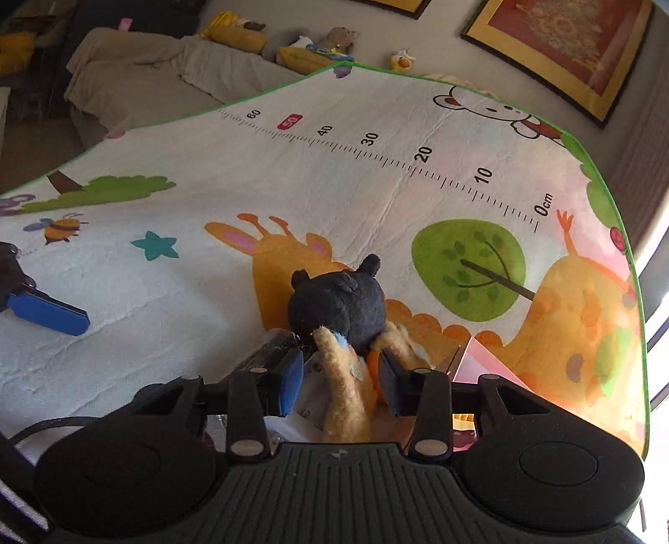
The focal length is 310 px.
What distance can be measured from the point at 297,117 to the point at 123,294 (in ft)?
1.723

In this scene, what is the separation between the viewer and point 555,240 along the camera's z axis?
0.355m

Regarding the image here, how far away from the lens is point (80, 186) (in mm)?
337

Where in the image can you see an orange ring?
(371, 364)

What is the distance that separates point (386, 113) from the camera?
509 mm

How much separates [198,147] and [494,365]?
0.595 meters

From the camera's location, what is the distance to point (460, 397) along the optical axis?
0.086m

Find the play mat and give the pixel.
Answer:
(167, 188)

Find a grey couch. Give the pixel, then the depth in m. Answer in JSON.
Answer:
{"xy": [146, 70], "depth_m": 1.153}

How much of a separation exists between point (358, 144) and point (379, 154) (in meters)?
0.046

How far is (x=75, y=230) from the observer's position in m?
0.198

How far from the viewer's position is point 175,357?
181mm

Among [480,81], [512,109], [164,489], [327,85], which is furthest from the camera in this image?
[480,81]

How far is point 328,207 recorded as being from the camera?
1.527 ft

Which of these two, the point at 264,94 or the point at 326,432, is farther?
the point at 264,94

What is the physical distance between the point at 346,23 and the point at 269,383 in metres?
1.608

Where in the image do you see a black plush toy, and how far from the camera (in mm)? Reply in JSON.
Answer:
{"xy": [338, 305], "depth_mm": 221}

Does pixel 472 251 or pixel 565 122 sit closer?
pixel 472 251

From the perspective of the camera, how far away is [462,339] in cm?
35.6

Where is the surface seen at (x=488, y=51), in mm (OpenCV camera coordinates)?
(601, -926, 889)

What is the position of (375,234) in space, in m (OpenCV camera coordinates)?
(0.051, -0.067, 0.434)
